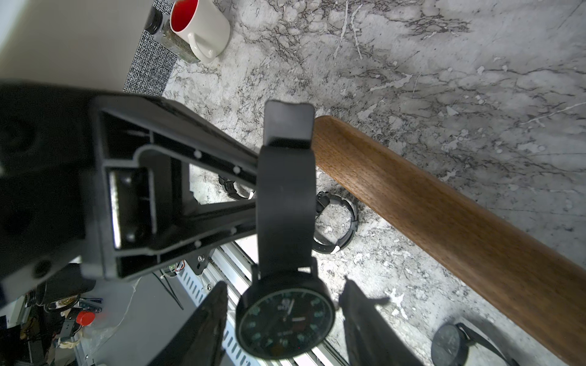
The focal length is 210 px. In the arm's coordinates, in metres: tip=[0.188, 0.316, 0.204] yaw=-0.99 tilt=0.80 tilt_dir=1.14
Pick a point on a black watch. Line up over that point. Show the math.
Black watch: pixel (284, 320)
Where the gripper would land: (286, 294)
Gap right in the image ~ 0.007 m
Gap up in the image ~ -0.004 m
Image right, in the arm's axes = (cos(yaw), sin(yaw)) = (cos(-0.99), sin(-0.99)) = (0.549, -0.836)
Image up, in the arm's axes = (-sin(yaw), cos(yaw)) = (0.836, 0.549)
Move = gap right * image right + gap up * image up = 0.007 * (0.549, -0.836) + (-0.004) * (0.836, 0.549) = (0.000, -0.008) m
Target = tip + move = (0.188, 0.316) + (0.000, -0.008) = (0.188, 0.308) m
Distance to move = sqrt(0.000**2 + (-0.008)**2) = 0.008 m
Lined up before moving (within 0.02 m)? 0.008 < 0.02, so yes
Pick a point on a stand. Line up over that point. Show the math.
Stand: pixel (443, 221)
Where the gripper would land: (286, 294)
Gap right in the image ~ 0.078 m
Gap up in the image ~ 0.031 m
Image right, in the arm's axes = (cos(yaw), sin(yaw)) = (cos(-0.99), sin(-0.99)) = (0.549, -0.836)
Image up, in the arm's axes = (-sin(yaw), cos(yaw)) = (0.836, 0.549)
Move = gap right * image right + gap up * image up = 0.078 * (0.549, -0.836) + 0.031 * (0.836, 0.549) = (0.069, -0.048) m
Target = tip + move = (0.188, 0.316) + (0.069, -0.048) = (0.257, 0.268) m
Distance to move = sqrt(0.069**2 + (-0.048)**2) = 0.084 m
Lined up before moving (within 0.02 m)? 0.084 >= 0.02, so no
